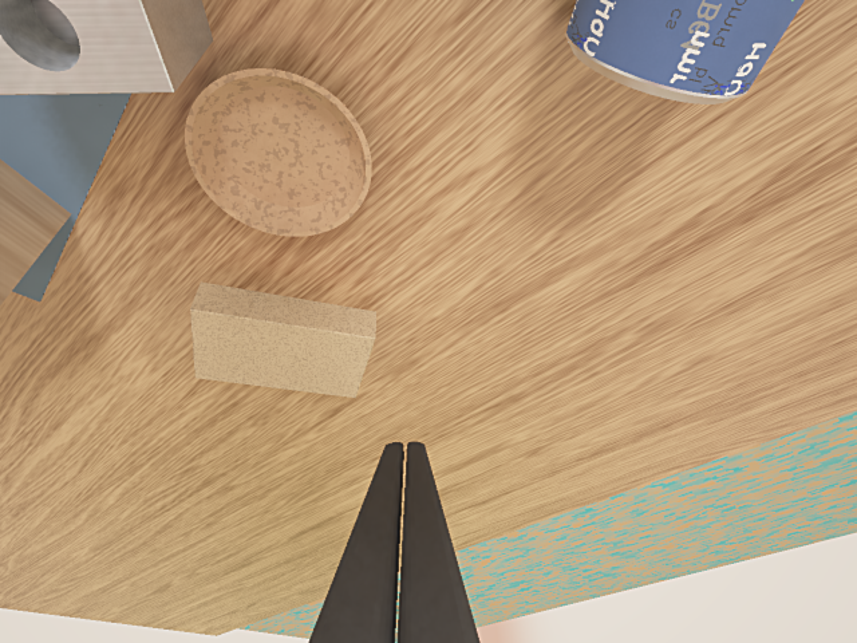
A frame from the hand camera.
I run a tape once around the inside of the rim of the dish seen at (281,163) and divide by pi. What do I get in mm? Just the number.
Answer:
84
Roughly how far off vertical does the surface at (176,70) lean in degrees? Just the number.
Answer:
0
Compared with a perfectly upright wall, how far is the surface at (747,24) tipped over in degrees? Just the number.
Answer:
82
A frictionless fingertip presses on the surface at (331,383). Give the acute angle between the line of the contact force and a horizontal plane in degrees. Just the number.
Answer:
90
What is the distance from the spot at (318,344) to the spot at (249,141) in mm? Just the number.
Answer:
136
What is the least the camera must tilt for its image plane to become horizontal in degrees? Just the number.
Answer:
47
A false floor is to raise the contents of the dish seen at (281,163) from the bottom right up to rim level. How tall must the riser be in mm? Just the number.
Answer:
12
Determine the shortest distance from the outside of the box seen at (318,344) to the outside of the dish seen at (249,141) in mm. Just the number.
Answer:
61
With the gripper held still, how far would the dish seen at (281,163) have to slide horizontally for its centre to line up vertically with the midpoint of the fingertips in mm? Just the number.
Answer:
60
